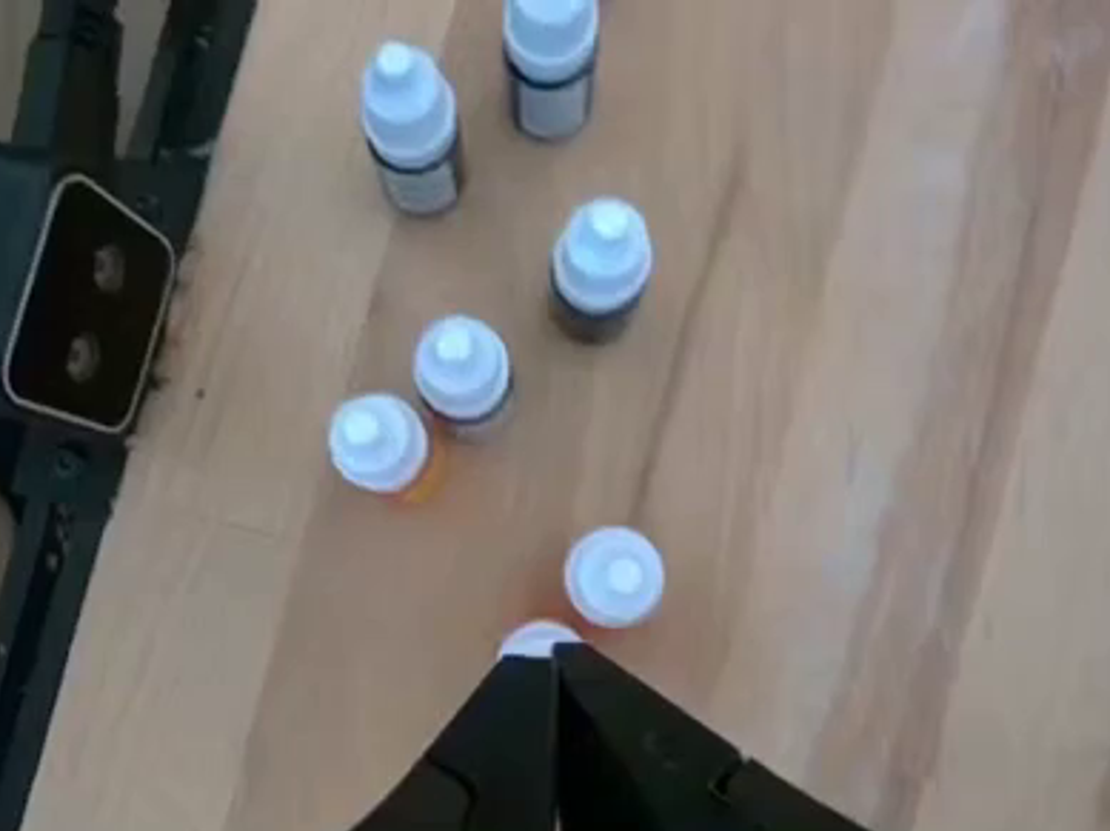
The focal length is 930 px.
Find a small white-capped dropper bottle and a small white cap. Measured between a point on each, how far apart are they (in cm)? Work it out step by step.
Small white-capped dropper bottle: pixel (409, 101), depth: about 16.1 cm
Small white cap: pixel (612, 566), depth: about 15.6 cm
Gap in the image plane: about 8.8 cm
Depth gap = 16.1 - 15.6 = 0.5 cm
Total distance = sqrt(gap in the image plane^2 + depth gap^2) = sqrt(8.8^2 + 0.5^2) = 8.8 cm
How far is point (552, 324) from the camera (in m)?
0.200
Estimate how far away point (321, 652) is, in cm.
20.1
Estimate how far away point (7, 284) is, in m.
0.154
